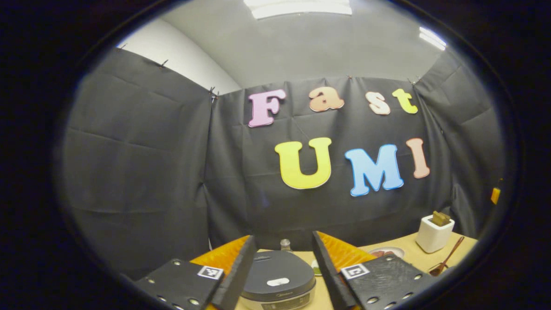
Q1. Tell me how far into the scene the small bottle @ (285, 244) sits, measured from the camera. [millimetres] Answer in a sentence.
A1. The small bottle @ (285, 244) is at a depth of 538 millimetres.

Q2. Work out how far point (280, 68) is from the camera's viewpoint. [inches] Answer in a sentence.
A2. The z-distance from the camera to point (280, 68) is 95.1 inches.

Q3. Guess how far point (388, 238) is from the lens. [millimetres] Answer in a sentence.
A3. From where the picture was taken, point (388, 238) is about 600 millimetres away.

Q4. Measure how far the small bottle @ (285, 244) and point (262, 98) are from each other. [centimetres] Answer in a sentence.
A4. As the crow flies, the small bottle @ (285, 244) to point (262, 98) is 117.3 centimetres.

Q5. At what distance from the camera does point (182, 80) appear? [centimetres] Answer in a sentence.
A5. Point (182, 80) is at a depth of 94.0 centimetres.

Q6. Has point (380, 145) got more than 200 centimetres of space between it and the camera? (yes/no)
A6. no

